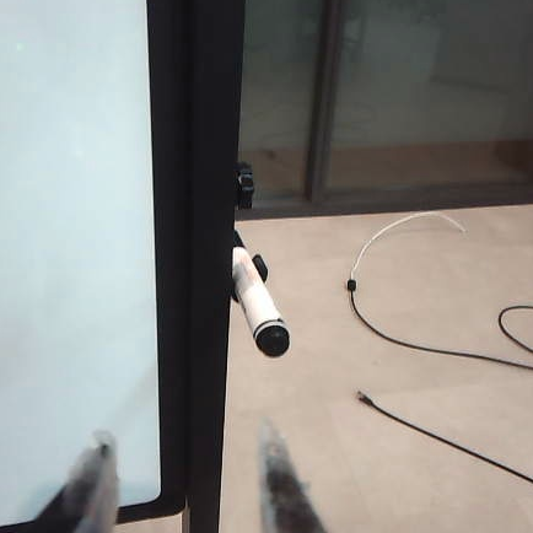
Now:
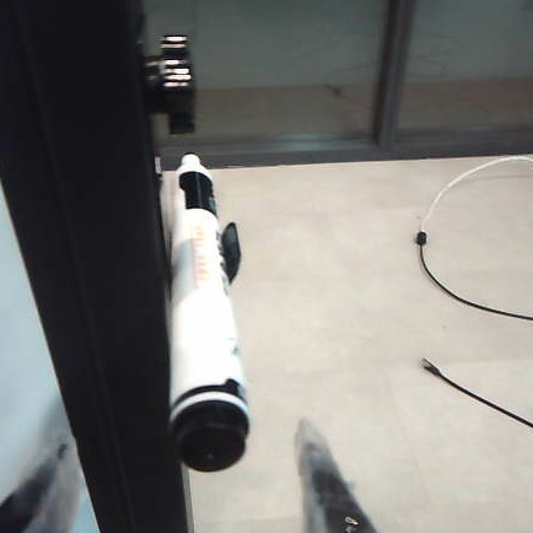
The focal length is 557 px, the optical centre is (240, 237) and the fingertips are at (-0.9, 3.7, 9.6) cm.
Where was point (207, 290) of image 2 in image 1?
[258, 285]
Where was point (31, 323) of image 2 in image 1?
[148, 320]
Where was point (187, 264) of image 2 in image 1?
[243, 274]
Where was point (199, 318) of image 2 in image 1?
[258, 297]
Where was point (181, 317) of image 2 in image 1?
[248, 296]
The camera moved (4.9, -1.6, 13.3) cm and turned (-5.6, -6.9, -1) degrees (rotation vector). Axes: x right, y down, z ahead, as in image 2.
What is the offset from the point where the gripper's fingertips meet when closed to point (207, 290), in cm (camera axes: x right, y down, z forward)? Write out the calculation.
Match in image 1: (258, 285)
Lens distortion: small
Corrected for the turn = (258, 285) rotated by (5.6, 6.9, 1) degrees = (325, 232)
Disparity in x = 325 - 207 = 118 px
Pixels from centre = 325 - 240 = 85 px
Depth = (focal length * move right - pixels from centre * move ahead) / disparity = (557 * 4.9 - 85 * 13.3) / 118 = (2729.3 - 1130.5) / 118 = 1598.8 / 118 = 13.5 cm
Right of the camera = (x - centre x) * depth / focal length = (207 - 240) * 13.5 / 557 = -0.8 cm
Down from the camera = (y - centre y) * depth / focal length = (290 - 237) * 13.5 / 557 = 1.3 cm
From the fingertips = (right, down, depth) - fingertips = (-0.8, 1.3, 13.5) - (-0.9, 3.7, 9.6) = (0.1, -2.4, 3.9) cm
If I closed now, would that point be between the fingertips? no
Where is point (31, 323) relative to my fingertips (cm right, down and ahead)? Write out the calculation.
Match in image 1: (148, 320)
Lens distortion: small
Corrected for the turn = (148, 320) rotated by (5.6, 6.9, 1) degrees = (216, 263)
Disparity in x = 216 - 31 = 185 px
Pixels from centre = 216 - 240 = -24 px
Depth = (focal length * move right - pixels from centre * move ahead) / disparity = (557 * 4.9 - (-24) * 13.3) / 185 = (2729.3 - (-319.2)) / 185 = 3048.5 / 185 = 16.5 cm
Right of the camera = (x - centre x) * depth / focal length = (31 - 240) * 16.5 / 557 = -6.2 cm
Down from the camera = (y - centre y) * depth / focal length = (323 - 237) * 16.5 / 557 = 2.5 cm
From the fingertips = (right, down, depth) - fingertips = (-6.2, 2.5, 16.5) - (-0.9, 3.7, 9.6) = (-5.3, -1.2, 6.9) cm
If I closed now, would that point be between the fingertips? no
